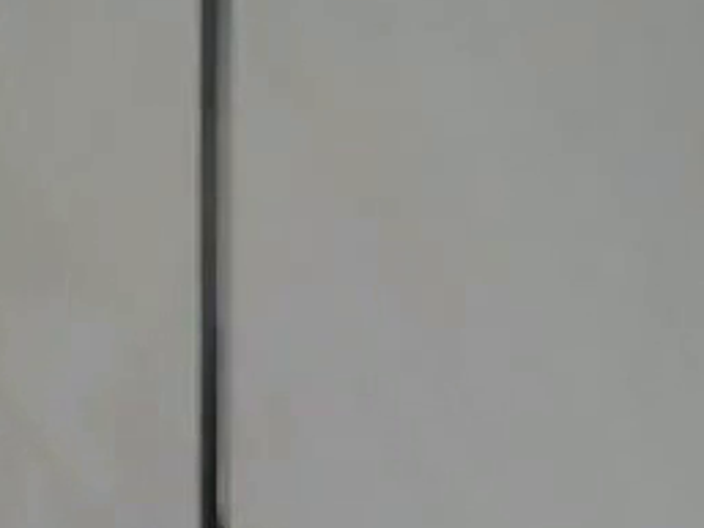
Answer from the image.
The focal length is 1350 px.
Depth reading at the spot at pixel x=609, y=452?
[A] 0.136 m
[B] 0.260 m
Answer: B
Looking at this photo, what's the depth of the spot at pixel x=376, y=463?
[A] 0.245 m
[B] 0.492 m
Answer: A
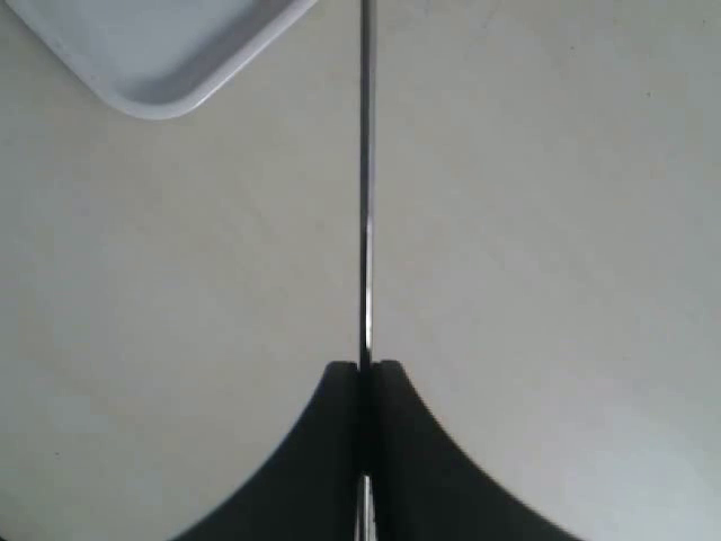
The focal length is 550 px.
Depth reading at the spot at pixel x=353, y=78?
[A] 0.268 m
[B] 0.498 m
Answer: A
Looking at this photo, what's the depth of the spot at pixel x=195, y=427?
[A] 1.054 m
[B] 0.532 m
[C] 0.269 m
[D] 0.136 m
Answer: C
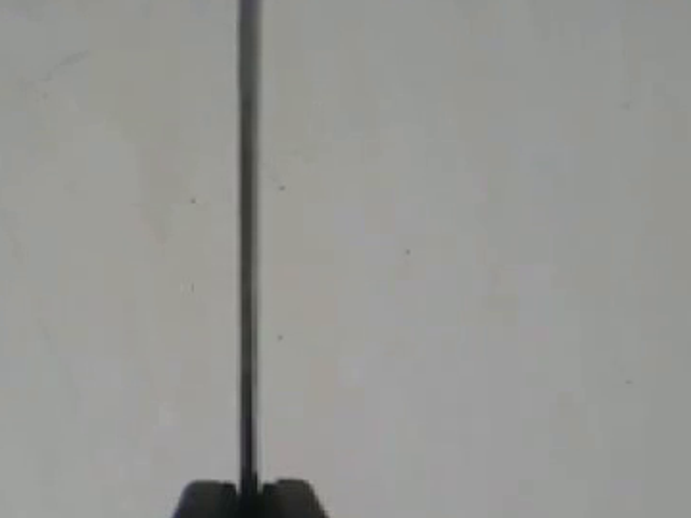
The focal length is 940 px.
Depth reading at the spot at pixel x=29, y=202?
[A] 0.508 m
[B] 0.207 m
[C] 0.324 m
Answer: B
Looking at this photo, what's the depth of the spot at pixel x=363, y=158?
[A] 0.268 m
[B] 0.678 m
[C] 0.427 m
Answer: A
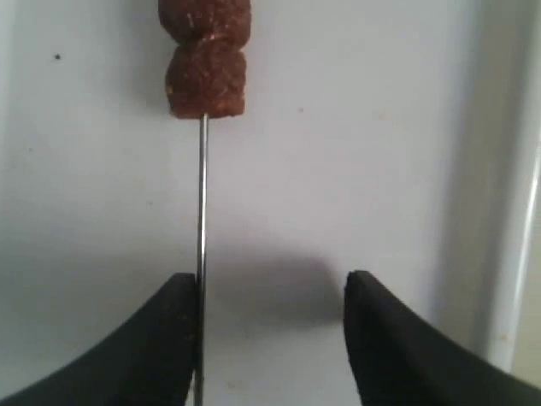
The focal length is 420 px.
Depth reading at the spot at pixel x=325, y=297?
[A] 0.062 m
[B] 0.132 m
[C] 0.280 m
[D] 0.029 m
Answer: B
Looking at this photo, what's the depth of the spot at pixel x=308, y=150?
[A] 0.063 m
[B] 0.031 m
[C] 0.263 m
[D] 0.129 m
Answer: D
